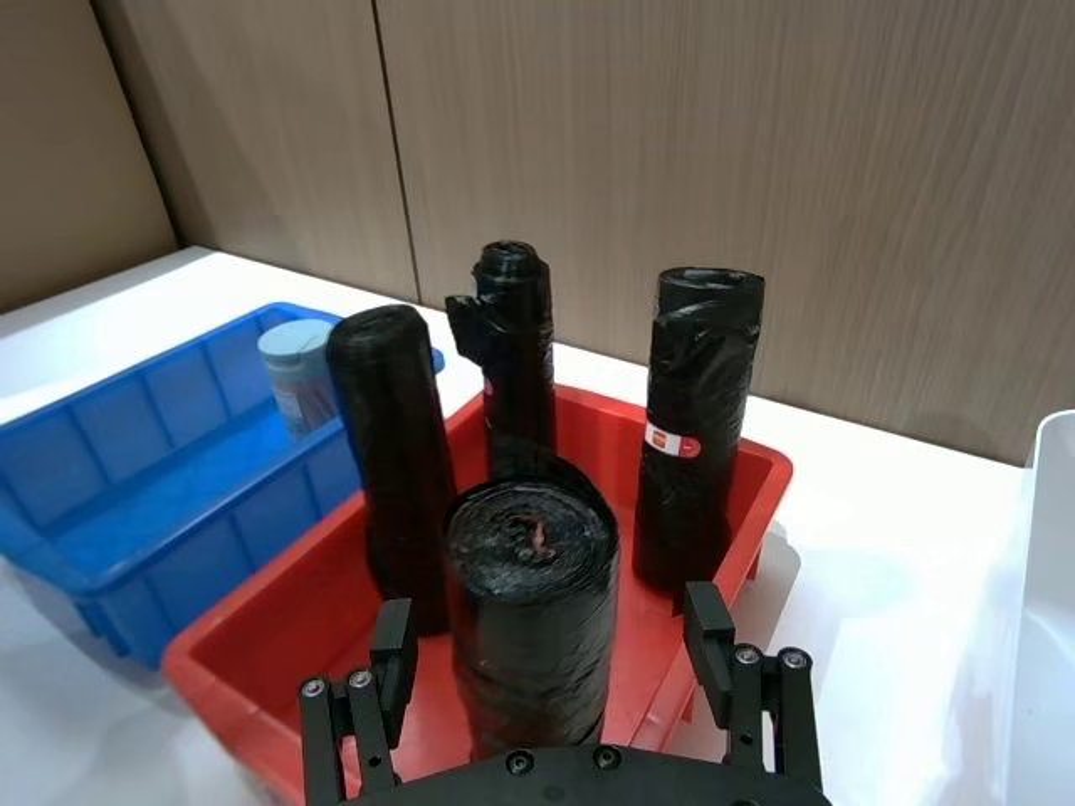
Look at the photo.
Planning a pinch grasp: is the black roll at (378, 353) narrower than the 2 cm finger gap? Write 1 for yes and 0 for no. 0
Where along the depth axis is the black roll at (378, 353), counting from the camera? Roughly 24.9 cm
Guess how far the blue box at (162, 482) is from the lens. Roughly 44.0 cm
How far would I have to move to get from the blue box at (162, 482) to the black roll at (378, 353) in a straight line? Roughly 27.9 cm
